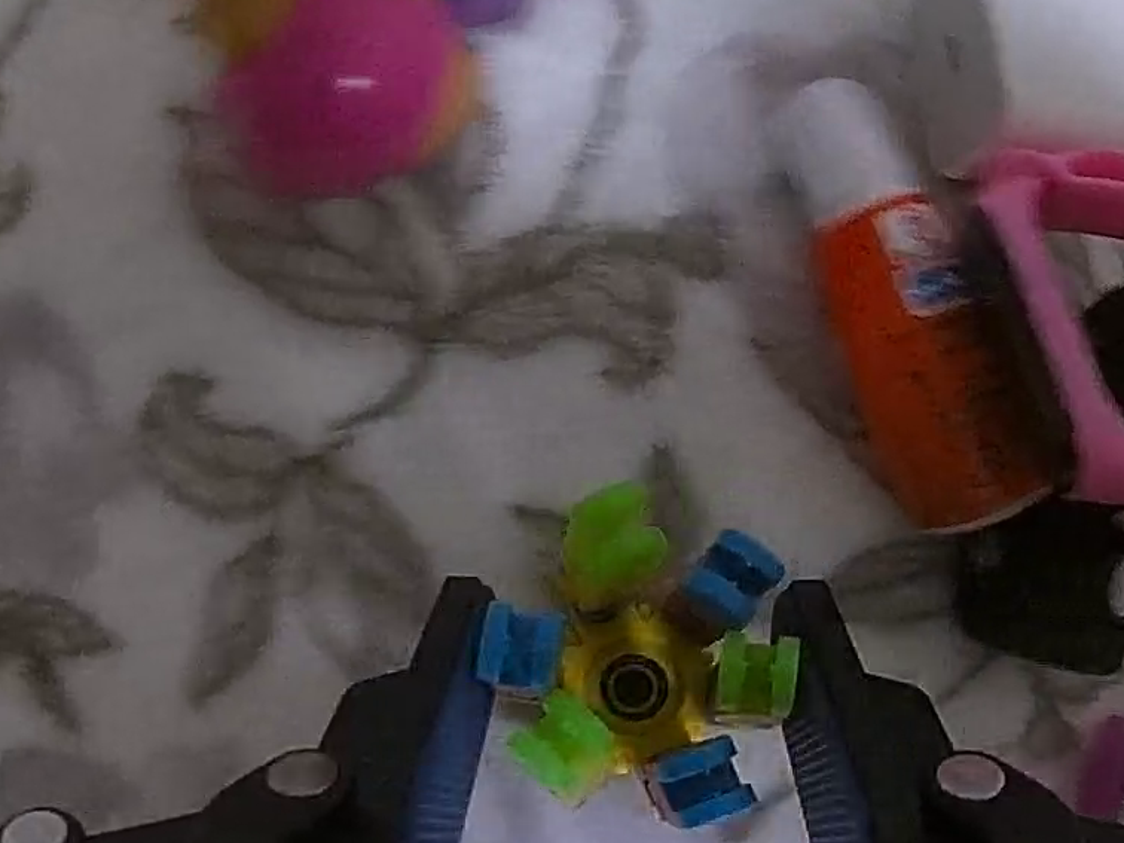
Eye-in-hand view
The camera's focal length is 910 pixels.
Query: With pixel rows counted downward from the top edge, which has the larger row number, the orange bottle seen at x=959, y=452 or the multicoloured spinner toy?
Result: the multicoloured spinner toy
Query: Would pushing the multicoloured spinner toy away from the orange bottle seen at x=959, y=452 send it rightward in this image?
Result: no
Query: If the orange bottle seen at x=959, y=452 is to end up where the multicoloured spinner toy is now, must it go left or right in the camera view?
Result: left
